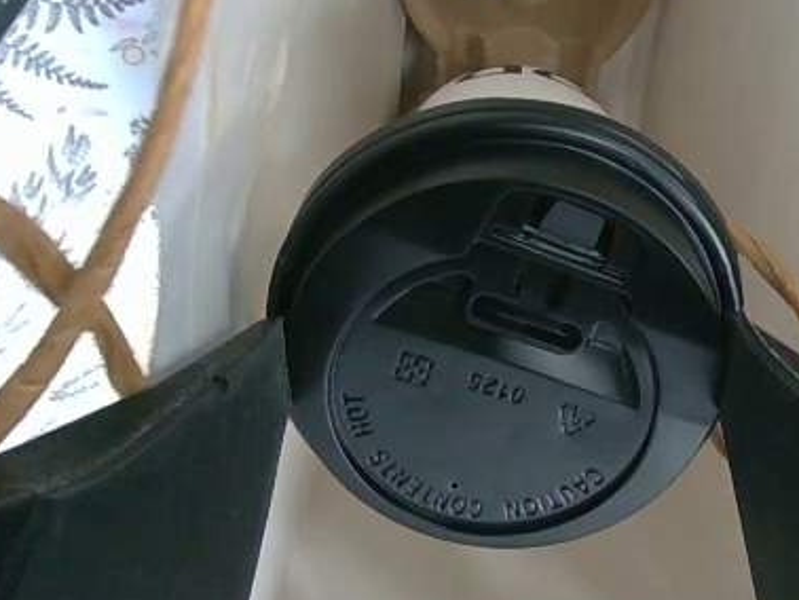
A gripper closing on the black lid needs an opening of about seventy-seven millimetres.
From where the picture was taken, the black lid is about one hundred thirty-three millimetres away.
